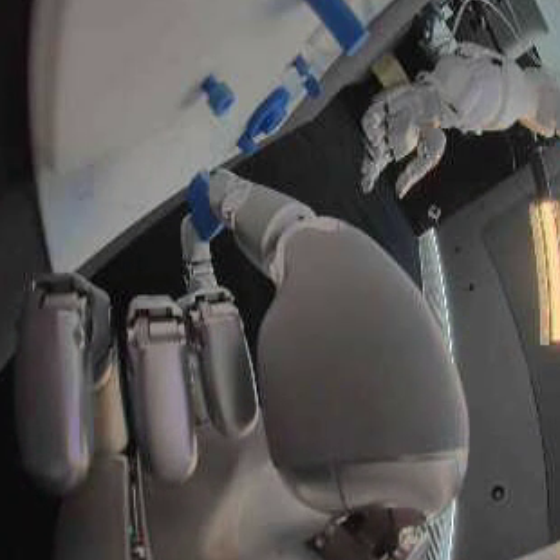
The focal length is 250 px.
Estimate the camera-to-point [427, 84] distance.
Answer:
Roughly 0.262 metres
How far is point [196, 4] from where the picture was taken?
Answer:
Roughly 0.058 metres
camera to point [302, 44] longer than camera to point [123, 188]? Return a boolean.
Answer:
True
